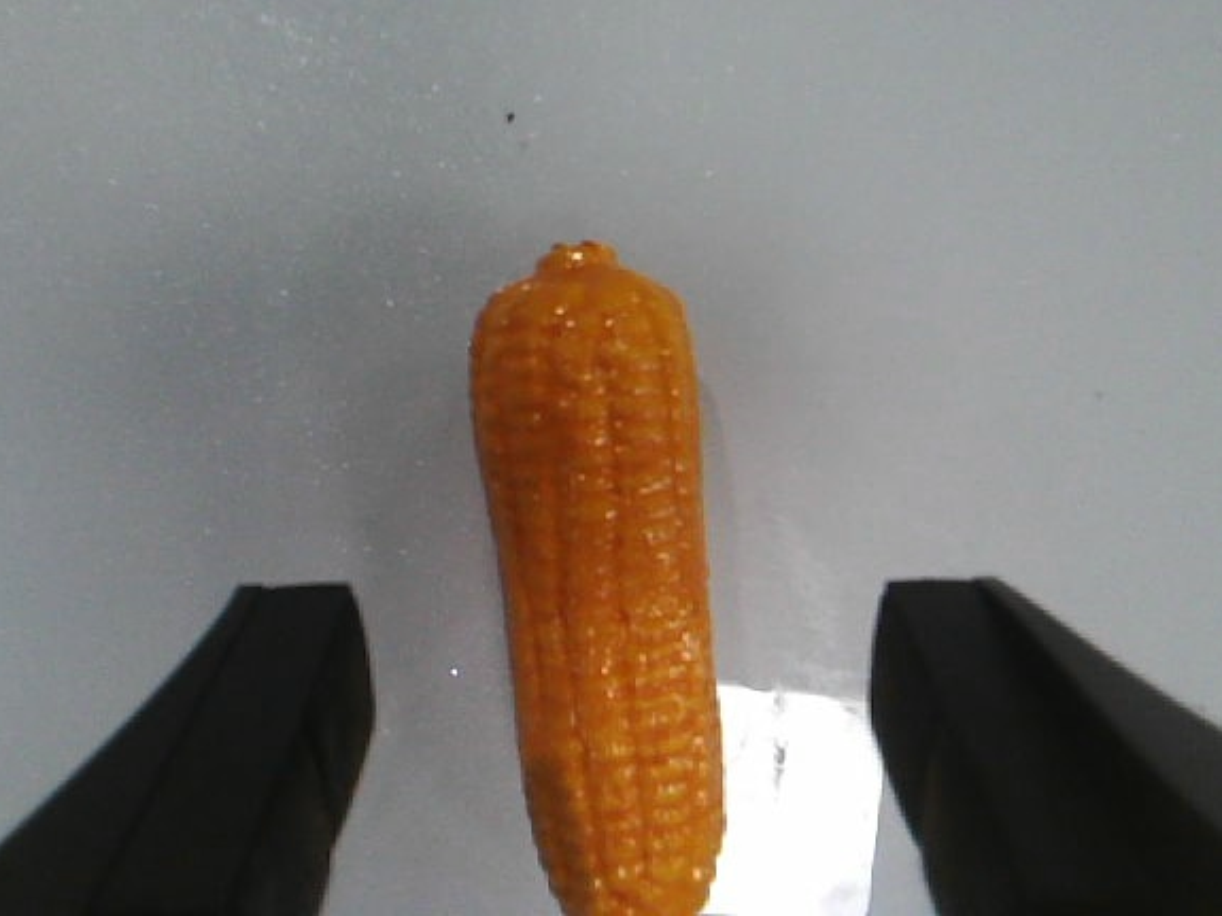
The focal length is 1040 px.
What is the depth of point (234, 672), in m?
0.095
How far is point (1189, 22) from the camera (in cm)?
23.7
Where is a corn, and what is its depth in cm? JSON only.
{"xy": [585, 368], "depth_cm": 18.6}
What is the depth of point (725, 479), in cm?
23.0
